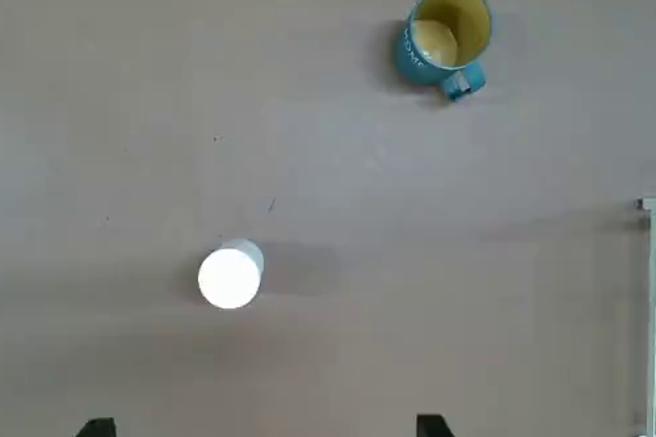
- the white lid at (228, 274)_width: 5.8 centimeters.
